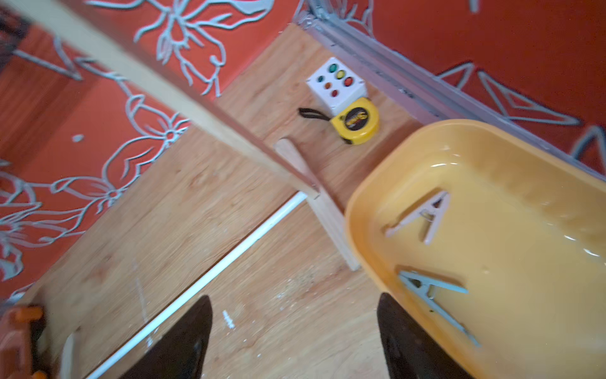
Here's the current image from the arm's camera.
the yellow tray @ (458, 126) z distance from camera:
20 cm
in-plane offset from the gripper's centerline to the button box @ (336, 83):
right: 6 cm, up: 7 cm
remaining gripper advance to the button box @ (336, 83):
29 cm
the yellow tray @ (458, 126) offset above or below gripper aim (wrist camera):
up: 4 cm
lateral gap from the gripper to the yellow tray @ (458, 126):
right: 15 cm
